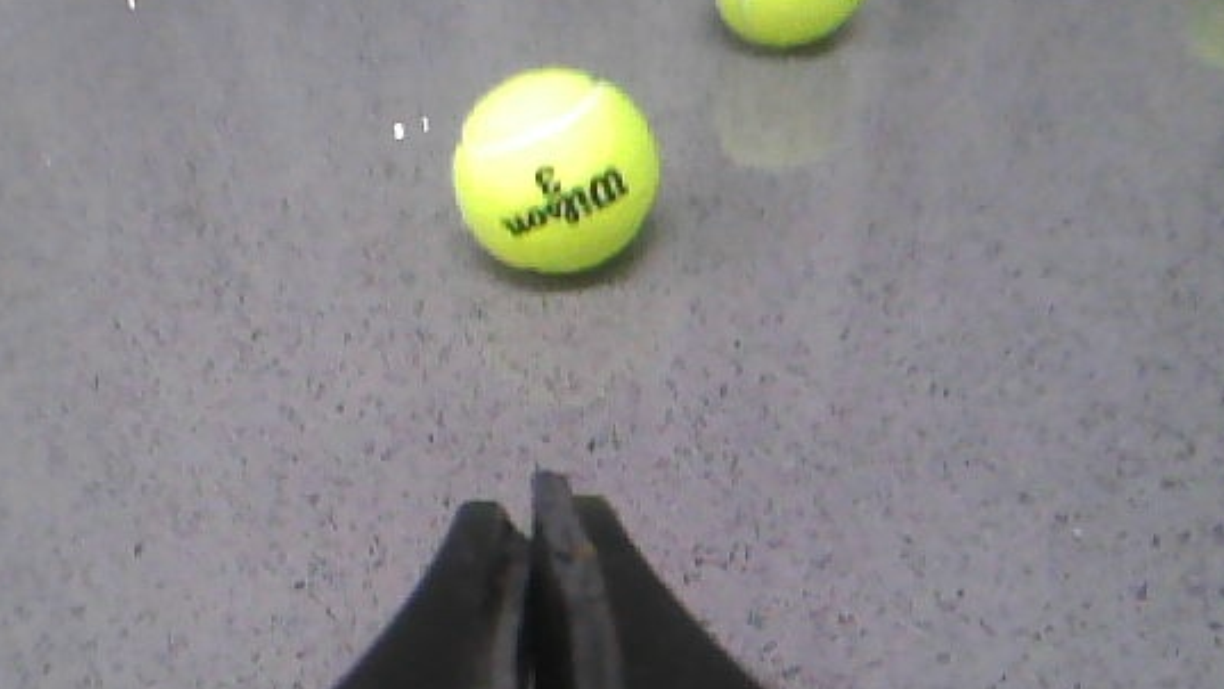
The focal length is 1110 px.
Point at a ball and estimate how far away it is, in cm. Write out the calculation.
Pixel: (557, 165)
Opposite edges: (454, 171), (657, 171)
Size in the image = 657 - 454 = 203 px
Real size ≈ 6.5 cm
Distance from the camera = focal length × real size / size in the image = 1110 × 6.5 / 203 = 35.5 cm
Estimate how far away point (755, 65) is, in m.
0.48
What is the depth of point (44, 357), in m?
0.37
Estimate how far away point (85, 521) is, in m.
0.32
